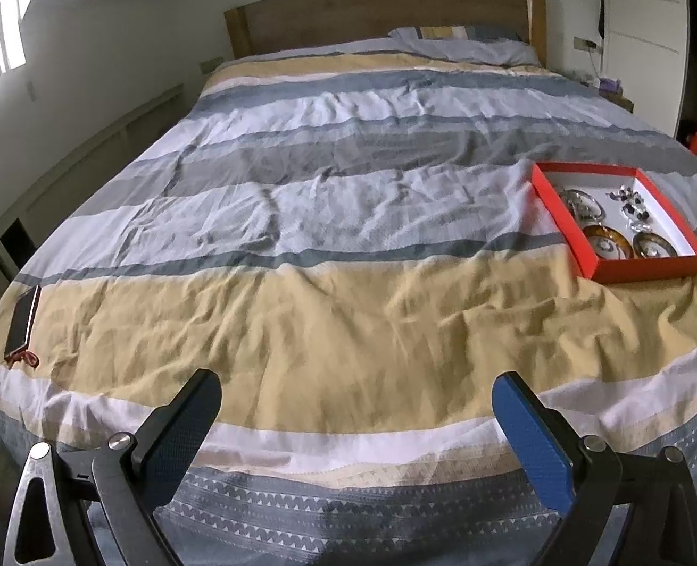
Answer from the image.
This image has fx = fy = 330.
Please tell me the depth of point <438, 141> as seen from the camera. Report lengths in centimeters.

52.2 centimeters

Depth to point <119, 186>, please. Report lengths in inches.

24.5 inches

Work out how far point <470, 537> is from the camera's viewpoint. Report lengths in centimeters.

14.2 centimeters

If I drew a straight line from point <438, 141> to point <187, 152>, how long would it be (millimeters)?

569 millimeters

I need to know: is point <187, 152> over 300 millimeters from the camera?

yes

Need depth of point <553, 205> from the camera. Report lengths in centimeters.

33.3 centimeters

